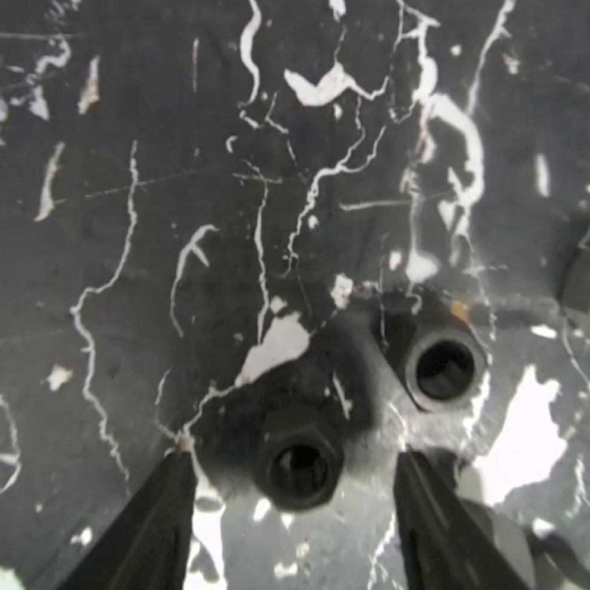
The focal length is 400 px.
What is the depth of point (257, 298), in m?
0.101
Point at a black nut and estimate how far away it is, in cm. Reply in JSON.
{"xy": [300, 453], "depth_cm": 10.4}
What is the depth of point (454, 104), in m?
0.098
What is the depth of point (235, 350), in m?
0.102
